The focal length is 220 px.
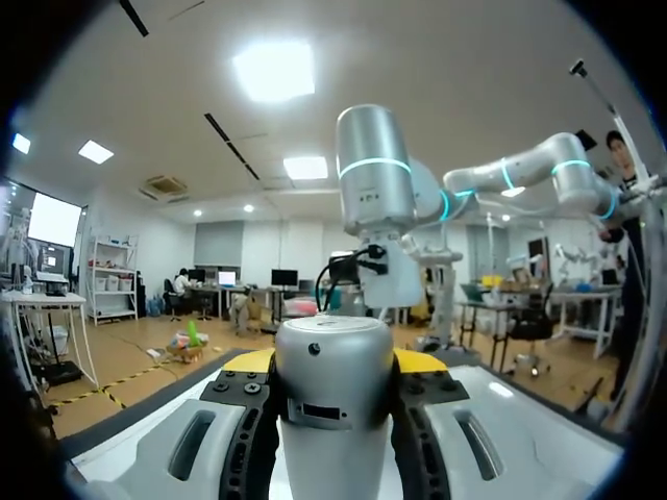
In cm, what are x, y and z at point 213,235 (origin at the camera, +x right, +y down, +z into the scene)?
(-303.6, -52.6, 472.0)

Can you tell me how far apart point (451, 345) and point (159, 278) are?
5.653 m

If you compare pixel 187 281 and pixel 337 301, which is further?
pixel 187 281

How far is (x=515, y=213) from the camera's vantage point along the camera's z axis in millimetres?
3910

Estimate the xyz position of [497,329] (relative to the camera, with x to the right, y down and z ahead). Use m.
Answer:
(1.431, 0.650, 1.537)

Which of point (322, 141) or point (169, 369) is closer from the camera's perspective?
point (169, 369)

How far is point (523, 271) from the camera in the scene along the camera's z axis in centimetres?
291.7

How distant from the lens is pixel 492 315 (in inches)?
121.30

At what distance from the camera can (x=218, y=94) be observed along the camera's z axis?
143.1 cm

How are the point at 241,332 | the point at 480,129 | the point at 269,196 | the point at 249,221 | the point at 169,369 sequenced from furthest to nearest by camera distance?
the point at 249,221 > the point at 269,196 > the point at 241,332 > the point at 480,129 > the point at 169,369

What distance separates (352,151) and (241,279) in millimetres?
4947

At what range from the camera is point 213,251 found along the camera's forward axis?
183.97 inches

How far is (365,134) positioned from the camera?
0.833 ft

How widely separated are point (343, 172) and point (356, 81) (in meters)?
1.910

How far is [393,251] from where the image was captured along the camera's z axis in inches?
9.66

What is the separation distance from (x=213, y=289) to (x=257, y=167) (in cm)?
292.9

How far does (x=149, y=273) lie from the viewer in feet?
11.806

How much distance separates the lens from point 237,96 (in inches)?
60.26

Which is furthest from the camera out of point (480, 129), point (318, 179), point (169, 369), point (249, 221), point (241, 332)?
point (249, 221)

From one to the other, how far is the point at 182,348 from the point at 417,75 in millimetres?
3453

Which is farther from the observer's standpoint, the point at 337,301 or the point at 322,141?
the point at 322,141

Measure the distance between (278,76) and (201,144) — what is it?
153.4cm

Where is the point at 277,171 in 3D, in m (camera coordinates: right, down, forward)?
(-0.953, -1.351, 3.182)
